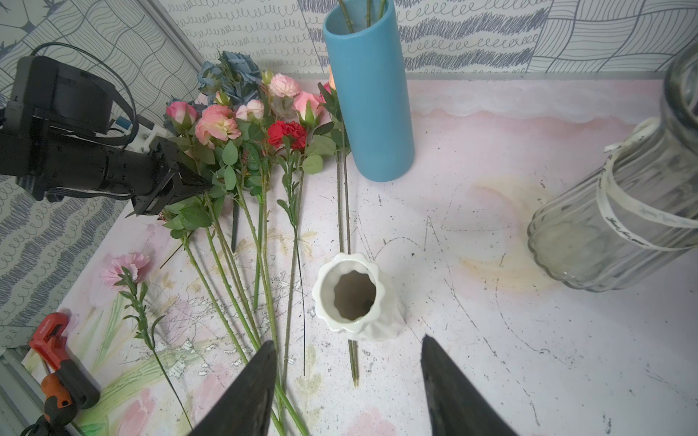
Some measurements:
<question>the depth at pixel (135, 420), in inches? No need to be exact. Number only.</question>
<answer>14</answer>
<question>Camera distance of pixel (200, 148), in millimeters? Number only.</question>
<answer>448</answer>
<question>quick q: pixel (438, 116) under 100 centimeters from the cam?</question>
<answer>yes</answer>
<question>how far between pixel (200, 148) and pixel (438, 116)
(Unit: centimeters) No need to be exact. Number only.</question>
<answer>43</answer>
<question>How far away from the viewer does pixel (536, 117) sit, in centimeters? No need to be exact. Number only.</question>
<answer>38</answer>
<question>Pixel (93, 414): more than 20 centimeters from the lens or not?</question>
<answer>yes</answer>
